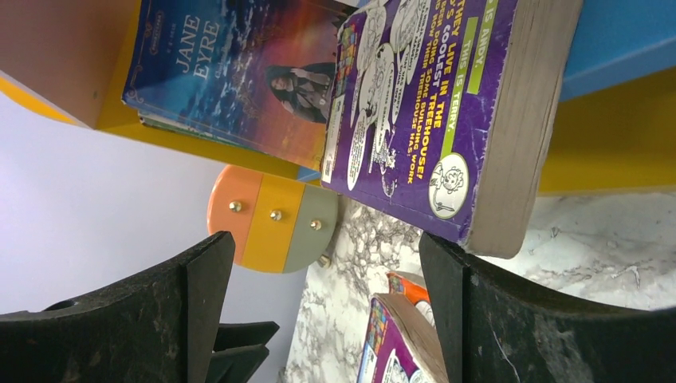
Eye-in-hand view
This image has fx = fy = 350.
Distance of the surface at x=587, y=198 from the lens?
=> 24.0 centimetres.
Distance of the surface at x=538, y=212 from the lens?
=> 27.5 centimetres.
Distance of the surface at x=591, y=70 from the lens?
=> 10.2 centimetres.
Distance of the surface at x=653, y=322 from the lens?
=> 4.3 centimetres.
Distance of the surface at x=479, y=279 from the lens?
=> 8.9 centimetres.
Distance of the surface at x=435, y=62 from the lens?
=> 14.3 centimetres.
